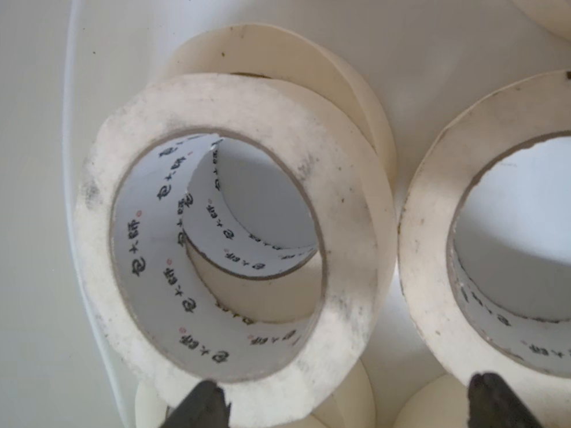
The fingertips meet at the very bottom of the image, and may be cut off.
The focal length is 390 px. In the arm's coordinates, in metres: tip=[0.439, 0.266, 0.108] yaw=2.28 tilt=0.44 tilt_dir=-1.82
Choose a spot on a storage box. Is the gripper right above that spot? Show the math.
Storage box: pixel (4, 203)
Going straight down, the gripper lands at: (359, 351)
Offset right in the picture ≈ -0.142 m
Offset up in the picture ≈ 0.035 m
Picture right, in the arm's axes = (cos(yaw), sin(yaw)) = (cos(2.28), sin(2.28)) = (-0.651, 0.759)
Picture up, in the arm's axes = (-sin(yaw), cos(yaw)) = (-0.759, -0.651)
Move = offset right × picture right + offset up × picture up = -0.142 × (-0.651, 0.759) + 0.035 × (-0.759, -0.651) = (0.066, -0.131) m
Goal = tip + move = (0.439, 0.266) + (0.066, -0.131) = (0.505, 0.135) m
Distance to move = √(0.066² + (-0.131)²) = 0.147 m
Lined up (within 0.02 m)? 0.147 ≥ 0.02, so no
